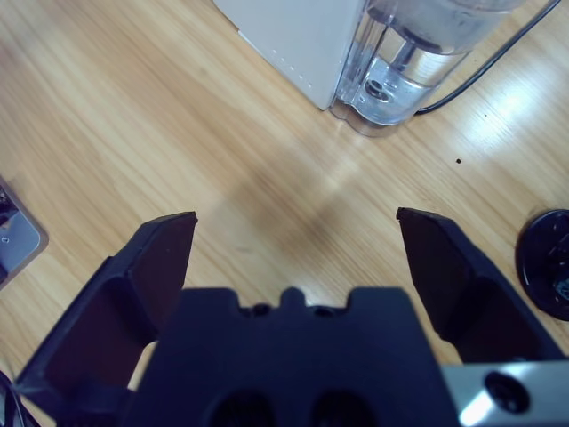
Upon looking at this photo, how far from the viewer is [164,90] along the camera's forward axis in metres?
0.26

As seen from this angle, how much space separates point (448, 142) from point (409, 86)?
0.11 m

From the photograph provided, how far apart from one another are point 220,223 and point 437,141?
0.768 ft

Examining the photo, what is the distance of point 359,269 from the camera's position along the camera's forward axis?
0.25m

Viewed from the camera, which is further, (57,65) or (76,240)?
(57,65)

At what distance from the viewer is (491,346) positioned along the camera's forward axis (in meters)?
0.07

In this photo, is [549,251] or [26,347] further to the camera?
[549,251]

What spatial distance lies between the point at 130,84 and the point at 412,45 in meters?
0.26

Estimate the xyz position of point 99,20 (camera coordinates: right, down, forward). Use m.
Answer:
(-0.201, -0.214, 0.266)

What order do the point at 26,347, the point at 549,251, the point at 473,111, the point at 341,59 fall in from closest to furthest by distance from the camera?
the point at 341,59 < the point at 26,347 < the point at 549,251 < the point at 473,111

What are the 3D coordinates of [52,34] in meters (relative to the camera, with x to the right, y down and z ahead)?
(-0.250, -0.200, 0.261)

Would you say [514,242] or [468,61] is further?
[468,61]

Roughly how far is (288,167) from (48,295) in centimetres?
24.2

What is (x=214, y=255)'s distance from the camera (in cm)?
23.9

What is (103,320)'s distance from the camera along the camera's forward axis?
6.8 cm

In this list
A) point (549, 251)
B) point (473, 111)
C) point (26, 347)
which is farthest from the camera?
point (473, 111)

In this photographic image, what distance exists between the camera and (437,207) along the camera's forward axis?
261 mm

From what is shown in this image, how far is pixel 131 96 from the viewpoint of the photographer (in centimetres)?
25.6

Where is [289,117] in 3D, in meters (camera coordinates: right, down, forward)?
(-0.003, -0.108, 0.264)

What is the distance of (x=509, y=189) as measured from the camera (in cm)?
26.9

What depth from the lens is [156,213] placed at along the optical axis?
0.24 meters

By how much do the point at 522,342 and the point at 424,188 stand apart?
22.5cm

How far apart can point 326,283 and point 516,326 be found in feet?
0.60
